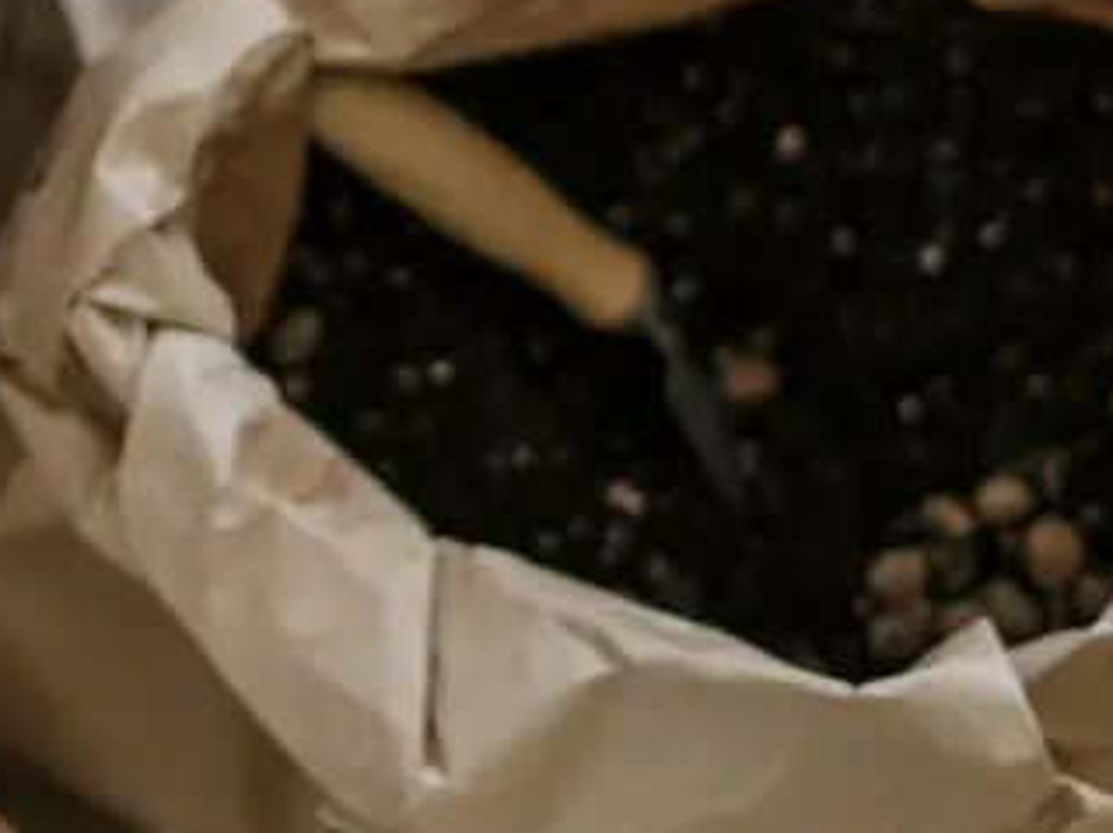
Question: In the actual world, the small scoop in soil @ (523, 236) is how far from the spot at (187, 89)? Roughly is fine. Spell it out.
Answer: Eleven centimetres.

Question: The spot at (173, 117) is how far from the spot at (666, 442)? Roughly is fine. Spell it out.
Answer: Seventeen centimetres.

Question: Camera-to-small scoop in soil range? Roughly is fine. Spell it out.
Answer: One hundred thirty centimetres.

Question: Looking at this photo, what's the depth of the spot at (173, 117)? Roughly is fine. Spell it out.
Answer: One hundred twenty-four centimetres.

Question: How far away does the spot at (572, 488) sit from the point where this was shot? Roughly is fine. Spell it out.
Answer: One hundred thirty-two centimetres.

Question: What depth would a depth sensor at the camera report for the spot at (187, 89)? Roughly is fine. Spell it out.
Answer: One hundred twenty-four centimetres.

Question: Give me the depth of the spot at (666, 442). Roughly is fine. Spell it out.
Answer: One hundred thirty-two centimetres.

